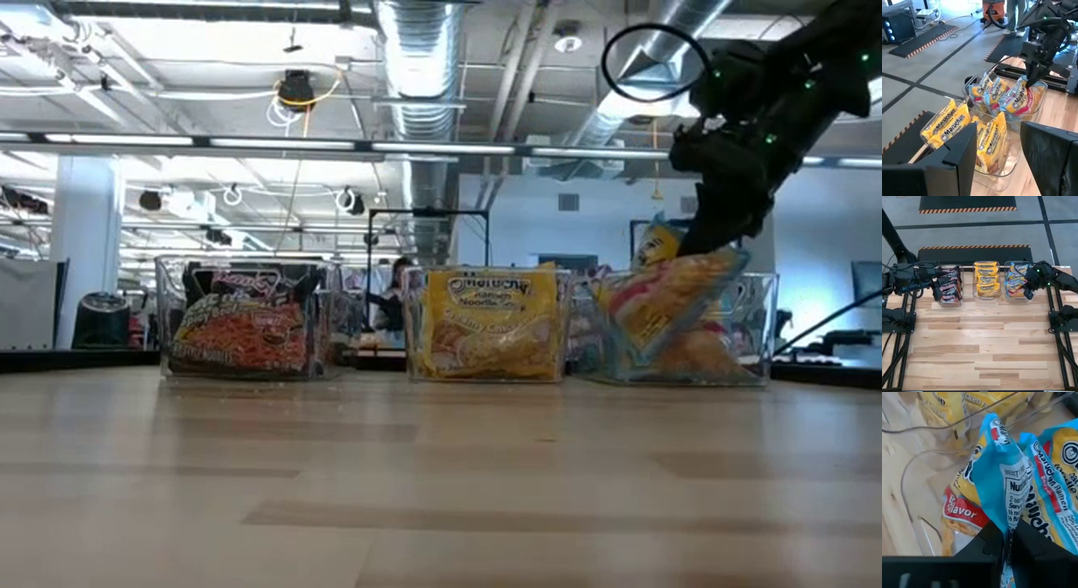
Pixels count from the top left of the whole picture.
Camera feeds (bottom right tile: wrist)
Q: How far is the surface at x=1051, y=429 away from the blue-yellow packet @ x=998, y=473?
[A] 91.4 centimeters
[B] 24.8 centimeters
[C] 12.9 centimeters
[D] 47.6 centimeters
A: C
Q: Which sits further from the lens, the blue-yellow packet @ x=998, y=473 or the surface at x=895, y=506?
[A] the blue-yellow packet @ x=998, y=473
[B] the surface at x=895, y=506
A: B
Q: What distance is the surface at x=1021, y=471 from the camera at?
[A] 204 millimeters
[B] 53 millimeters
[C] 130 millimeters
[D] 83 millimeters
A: D
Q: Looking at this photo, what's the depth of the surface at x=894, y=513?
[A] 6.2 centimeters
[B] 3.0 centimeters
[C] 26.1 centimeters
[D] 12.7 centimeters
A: C
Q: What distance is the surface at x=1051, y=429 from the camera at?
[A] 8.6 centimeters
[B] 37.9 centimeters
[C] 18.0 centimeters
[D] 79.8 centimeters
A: C
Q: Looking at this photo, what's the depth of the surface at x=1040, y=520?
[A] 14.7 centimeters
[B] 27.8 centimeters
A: A
